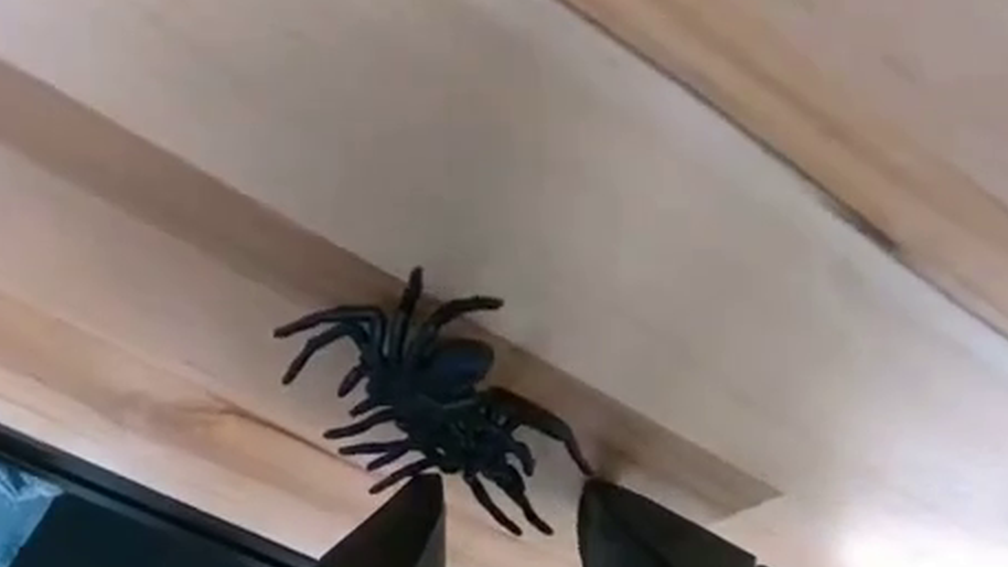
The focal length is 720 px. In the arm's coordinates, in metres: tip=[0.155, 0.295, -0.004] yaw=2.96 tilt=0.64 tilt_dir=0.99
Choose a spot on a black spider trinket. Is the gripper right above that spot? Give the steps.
Black spider trinket: at (442, 409)
Going straight down, the gripper lands at: (529, 491)
Offset right in the picture ≈ -0.014 m
Offset up in the picture ≈ 0.020 m
Picture right, in the arm's axes = (cos(yaw), sin(yaw)) = (cos(2.96), sin(2.96)) = (-0.984, 0.181)
Picture up, in the arm's axes = (-sin(yaw), cos(yaw)) = (-0.181, -0.984)
Move = offset right * picture right + offset up * picture up = -0.014 * (-0.984, 0.181) + 0.020 * (-0.181, -0.984) = (0.010, -0.022) m
Goal = tip + move = (0.155, 0.295) + (0.010, -0.022) = (0.165, 0.273) m
Distance to move = sqrt(0.010^2 + (-0.022)^2) = 0.024 m
Lined up (within 0.02 m)? 0.024 >= 0.02, so no
